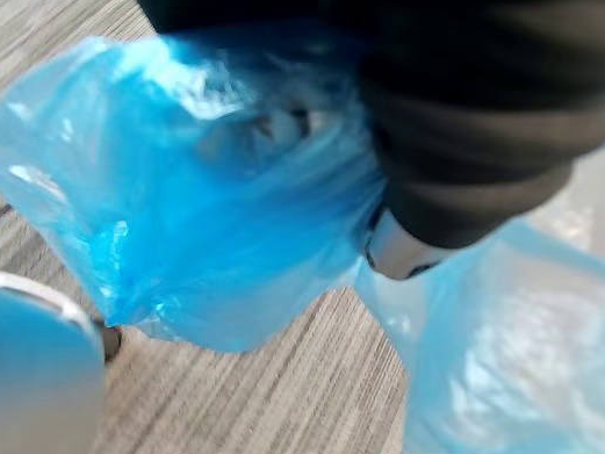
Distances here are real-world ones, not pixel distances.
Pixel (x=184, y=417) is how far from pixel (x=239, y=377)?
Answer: about 9.1 centimetres
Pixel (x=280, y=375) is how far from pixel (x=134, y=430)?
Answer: about 21.4 centimetres
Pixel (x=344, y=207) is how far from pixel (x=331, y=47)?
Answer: about 3.6 centimetres
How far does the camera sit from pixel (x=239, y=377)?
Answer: about 54.6 centimetres
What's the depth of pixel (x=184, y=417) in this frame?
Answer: about 51.4 centimetres
